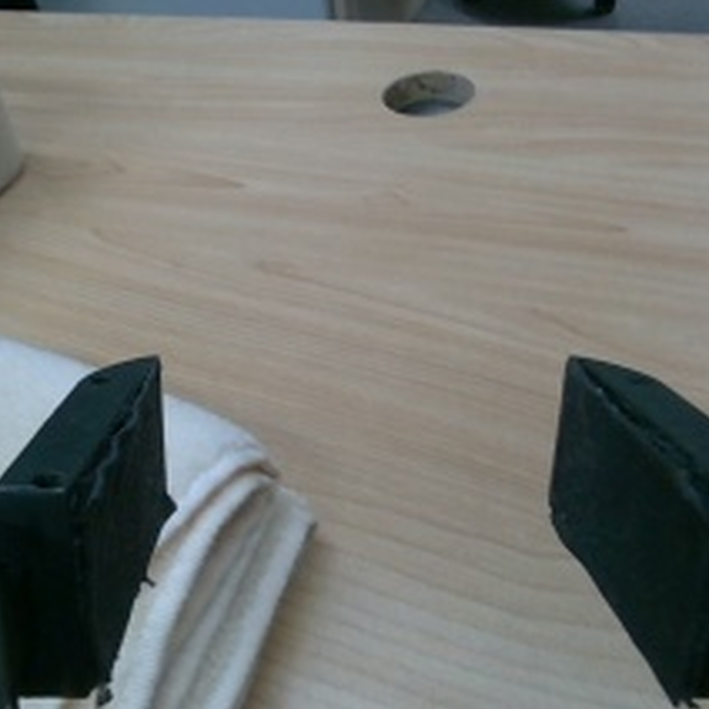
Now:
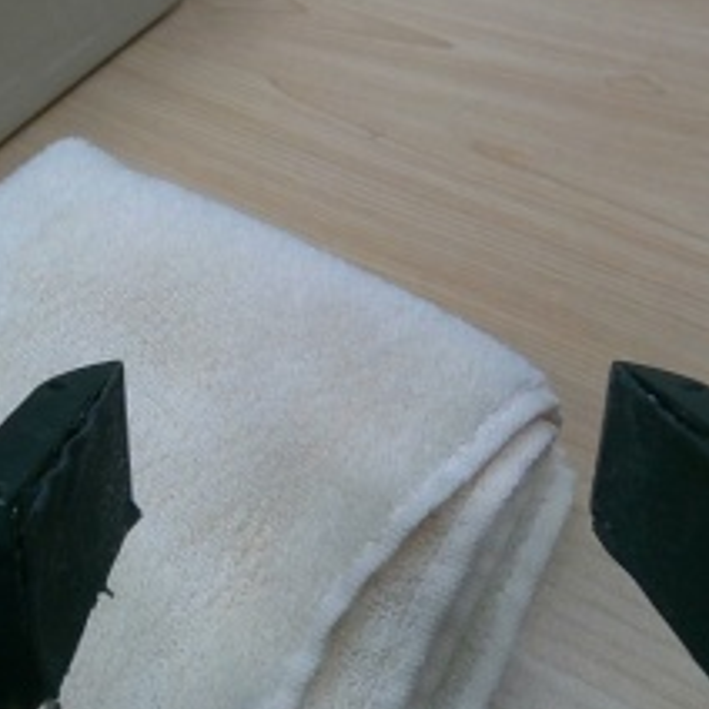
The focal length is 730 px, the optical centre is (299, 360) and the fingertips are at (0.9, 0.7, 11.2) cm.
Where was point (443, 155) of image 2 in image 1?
[232, 276]
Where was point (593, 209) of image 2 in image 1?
[350, 303]
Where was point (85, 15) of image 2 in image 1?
out of view
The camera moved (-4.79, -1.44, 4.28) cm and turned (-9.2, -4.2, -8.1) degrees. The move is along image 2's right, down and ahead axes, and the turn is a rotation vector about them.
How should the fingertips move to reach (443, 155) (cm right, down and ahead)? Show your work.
Same point in image 1: (232, 276)
Lens distortion: small
With the camera's turn undone = (232, 276) rotated by (9.2, 4.2, 8.1) degrees = (306, 150)
Disparity in x = 306 - 443 = -137 px
Pixels from centre = 306 - 299 = 7 px
Depth = (focal length * move right - pixels from centre * move ahead) / disparity = (730 * (-4.79) - 7 * 4.28) / (-137) = (-3496.7 - 29.96) / (-137) = -3526.66 / (-137) = 25.7 cm
Right of the camera = (x - centre x) * depth / focal length = (443 - 299) * 25.7 / 730 = 5.1 cm
Down from the camera = (y - centre y) * depth / focal length = (155 - 360) * 25.7 / 730 = -7.2 cm
Offset = (right, down, depth) - fingertips = (5.1, -7.2, 25.7) - (0.9, 0.7, 11.2) = (4.2, -7.9, 14.5) cm
Would closing now pinch that exact spot? no
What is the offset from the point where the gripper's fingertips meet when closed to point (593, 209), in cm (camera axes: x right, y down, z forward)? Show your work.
Same point in image 1: (350, 303)
Lens distortion: small
With the camera's turn undone = (350, 303) rotated by (9.2, 4.2, 8.1) degrees = (422, 194)
Disparity in x = 422 - 593 = -171 px
Pixels from centre = 422 - 299 = 123 px
Depth = (focal length * move right - pixels from centre * move ahead) / disparity = (730 * (-4.79) - 123 * 4.28) / (-171) = (-3496.7 - 526.44) / (-171) = -4023.14 / (-171) = 23.5 cm
Right of the camera = (x - centre x) * depth / focal length = (593 - 299) * 23.5 / 730 = 9.5 cm
Down from the camera = (y - centre y) * depth / focal length = (209 - 360) * 23.5 / 730 = -4.9 cm
Offset = (right, down, depth) - fingertips = (9.5, -4.9, 23.5) - (0.9, 0.7, 11.2) = (8.6, -5.6, 12.3) cm
Would closing now pinch that exact spot? no
